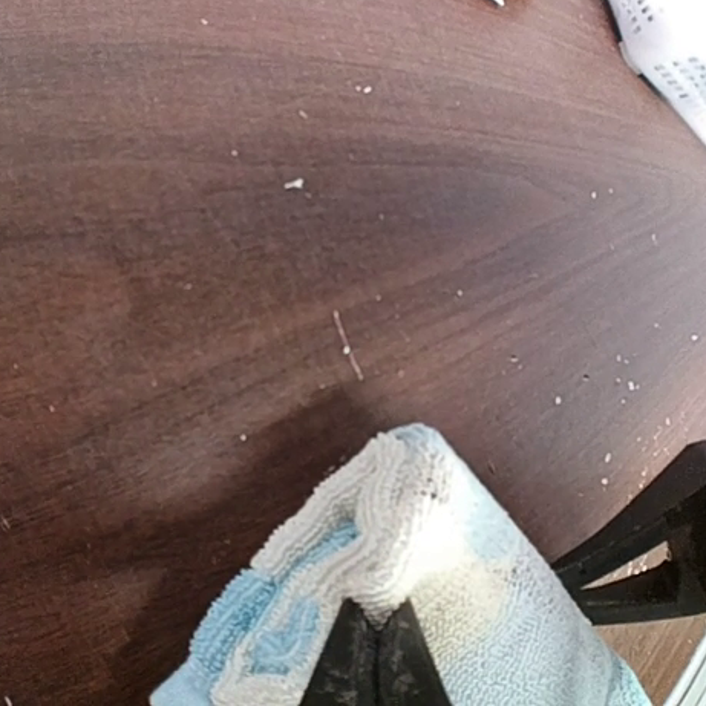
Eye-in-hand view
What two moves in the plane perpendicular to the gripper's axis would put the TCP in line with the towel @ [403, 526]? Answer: Right by 0.005 m, up by 0.021 m.
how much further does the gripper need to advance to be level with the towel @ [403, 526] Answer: 0.006 m.
